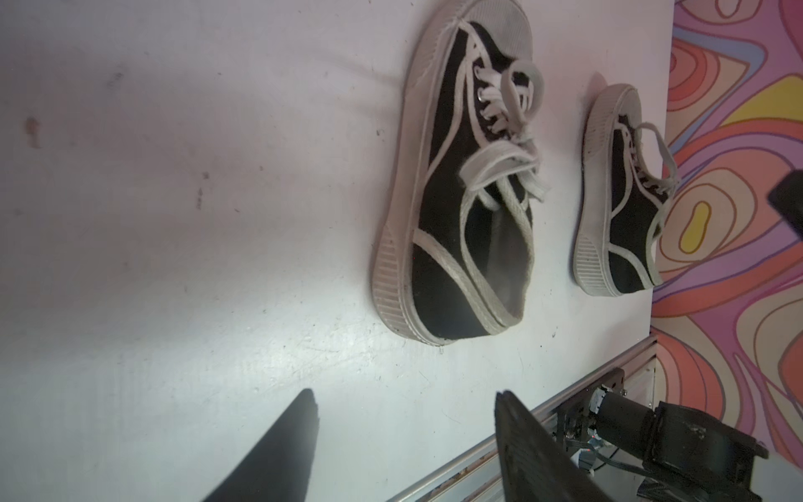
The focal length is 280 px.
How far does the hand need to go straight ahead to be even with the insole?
0.088 m.

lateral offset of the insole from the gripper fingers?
Right by 0.064 m.

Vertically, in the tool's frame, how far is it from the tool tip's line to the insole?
Up by 0.003 m.

